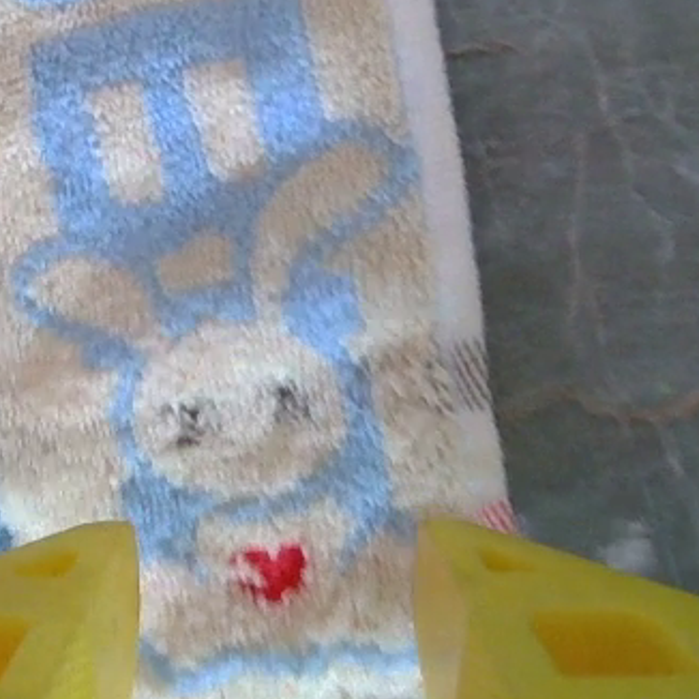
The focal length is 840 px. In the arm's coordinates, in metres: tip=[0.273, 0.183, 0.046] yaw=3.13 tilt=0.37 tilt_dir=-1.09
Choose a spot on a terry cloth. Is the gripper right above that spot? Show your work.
Terry cloth: pixel (22, 185)
Going straight down, the gripper lands at: (314, 450)
Offset right in the picture ~ -0.043 m
Offset up in the picture ~ 0.039 m
Picture right, in the arm's axes = (cos(yaw), sin(yaw)) = (cos(3.13), sin(3.13)) = (-1.000, 0.012)
Picture up, in the arm's axes = (-sin(yaw), cos(yaw)) = (-0.012, -1.000)
Move = offset right * picture right + offset up * picture up = -0.043 * (-1.000, 0.012) + 0.039 * (-0.012, -1.000) = (0.043, -0.040) m
Target = tip + move = (0.273, 0.183) + (0.043, -0.040) = (0.316, 0.143) m
Length of the move = sqrt(0.043**2 + (-0.040)**2) = 0.059 m
Lined up (within 0.02 m)? 0.059 >= 0.02, so no
